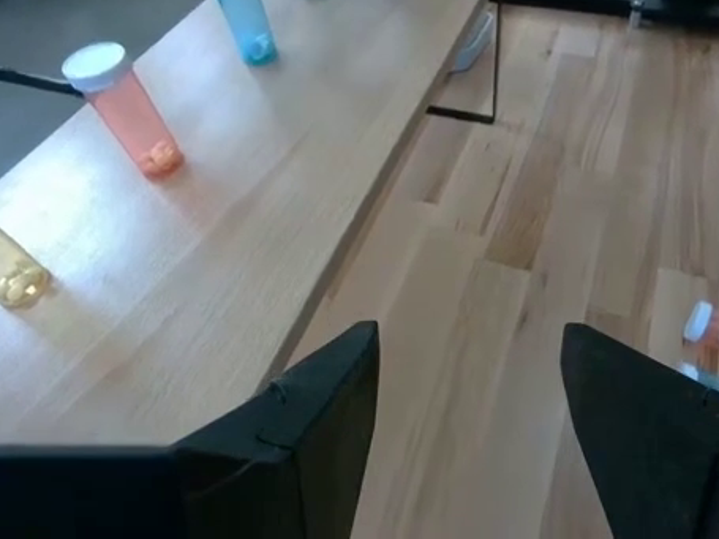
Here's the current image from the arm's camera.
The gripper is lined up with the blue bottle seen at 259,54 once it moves 11.6 centimetres to the left and 6.6 centimetres up.
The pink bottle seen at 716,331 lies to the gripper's right.
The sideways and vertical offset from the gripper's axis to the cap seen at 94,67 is 15.5 centimetres to the left and 5.8 centimetres up.
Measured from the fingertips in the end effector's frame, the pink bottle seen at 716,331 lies 17.5 centimetres to the right, 10.3 centimetres down and 20.3 centimetres forward.
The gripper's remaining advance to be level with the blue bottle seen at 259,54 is 23.6 centimetres.
